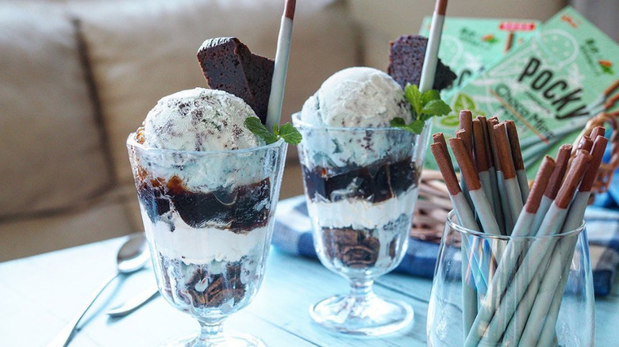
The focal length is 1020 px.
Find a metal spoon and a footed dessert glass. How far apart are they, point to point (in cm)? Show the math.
Metal spoon: pixel (133, 303), depth ≈ 67.1 cm
Footed dessert glass: pixel (361, 216), depth ≈ 65.2 cm
Difference across the image ≈ 16.0 cm
Depth difference = 67.1 - 65.2 = 1.9 cm
Straight-line distance = √(difference across the image² + depth difference²) = √(16.0² + 1.9²) = 16.1 cm
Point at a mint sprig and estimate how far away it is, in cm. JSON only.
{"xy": [276, 132], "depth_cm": 60.2}
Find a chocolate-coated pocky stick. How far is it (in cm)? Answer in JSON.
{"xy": [467, 245], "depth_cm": 51.2}
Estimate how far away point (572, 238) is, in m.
0.51
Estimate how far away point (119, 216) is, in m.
1.22
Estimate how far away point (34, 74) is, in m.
1.13
